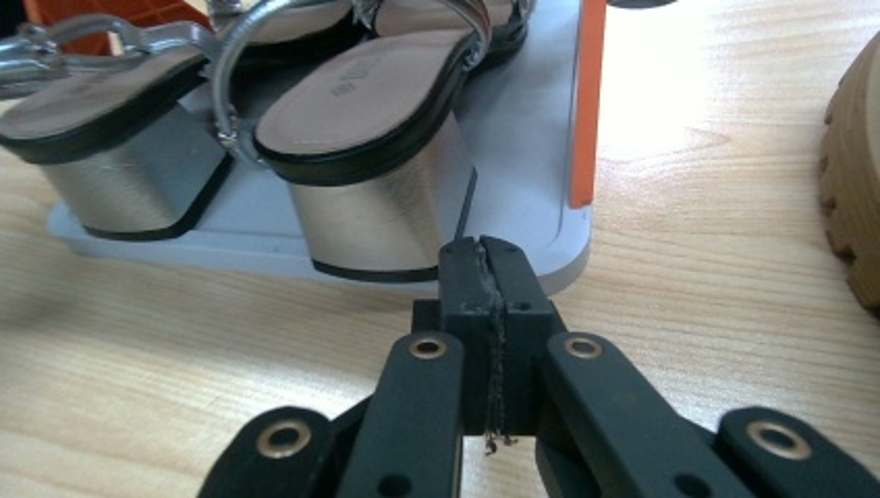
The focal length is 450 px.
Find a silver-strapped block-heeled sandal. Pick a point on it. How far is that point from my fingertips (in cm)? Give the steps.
Where the fingertips would meet: at (474, 274), depth ≈ 11.2 cm
Silver-strapped block-heeled sandal: at (355, 137), depth ≈ 11.4 cm
Forward = object depth − fingertip depth = 11.4 − 11.2 = 0.2 cm
Right of the fingertips ≈ -3.0 cm
Down from the fingertips ≈ -3.4 cm
Distance = √(forward² + right² + down²) = √(0.2² + (-3.0)² + (-3.4)²) = 4.5 cm
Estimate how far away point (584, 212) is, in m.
0.149
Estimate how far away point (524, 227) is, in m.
0.153
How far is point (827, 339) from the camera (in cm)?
12.2
